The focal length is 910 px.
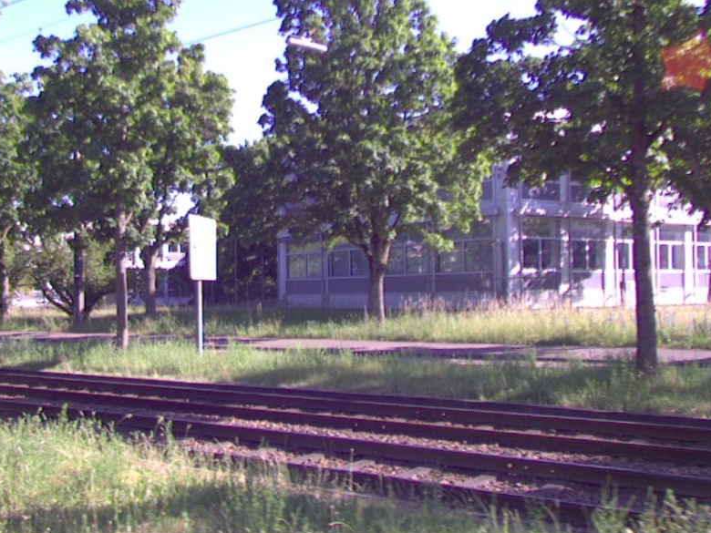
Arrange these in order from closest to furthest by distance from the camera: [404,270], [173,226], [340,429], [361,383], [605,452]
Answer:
[605,452] → [340,429] → [361,383] → [173,226] → [404,270]

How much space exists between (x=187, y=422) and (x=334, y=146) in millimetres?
18259

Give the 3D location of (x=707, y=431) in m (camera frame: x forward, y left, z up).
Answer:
(10.81, -3.95, -1.82)

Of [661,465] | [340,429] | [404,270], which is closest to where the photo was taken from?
[661,465]

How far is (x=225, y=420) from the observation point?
12339 mm

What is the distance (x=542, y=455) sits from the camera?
964cm

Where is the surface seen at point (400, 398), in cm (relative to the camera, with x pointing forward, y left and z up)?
(1407, -67, -197)

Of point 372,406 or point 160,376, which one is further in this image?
point 160,376

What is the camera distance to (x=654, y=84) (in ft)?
41.3

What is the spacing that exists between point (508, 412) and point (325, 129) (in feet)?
77.0

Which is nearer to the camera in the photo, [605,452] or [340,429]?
[605,452]

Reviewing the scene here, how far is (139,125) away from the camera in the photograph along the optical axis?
64.7 ft

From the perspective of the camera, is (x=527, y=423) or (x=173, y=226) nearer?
(x=527, y=423)

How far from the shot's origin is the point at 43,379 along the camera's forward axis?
19.2 meters

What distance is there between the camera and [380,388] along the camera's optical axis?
15112 millimetres

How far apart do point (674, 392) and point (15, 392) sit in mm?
11015

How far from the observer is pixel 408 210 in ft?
99.2

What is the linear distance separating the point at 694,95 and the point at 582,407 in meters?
4.32

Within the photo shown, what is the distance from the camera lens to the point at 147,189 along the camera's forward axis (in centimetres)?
2007

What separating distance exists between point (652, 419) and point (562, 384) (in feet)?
7.59

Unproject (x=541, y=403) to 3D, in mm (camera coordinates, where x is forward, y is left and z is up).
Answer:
(13343, -2626, -1909)

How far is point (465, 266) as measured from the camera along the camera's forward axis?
43480mm

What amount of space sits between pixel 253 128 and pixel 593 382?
77.9ft
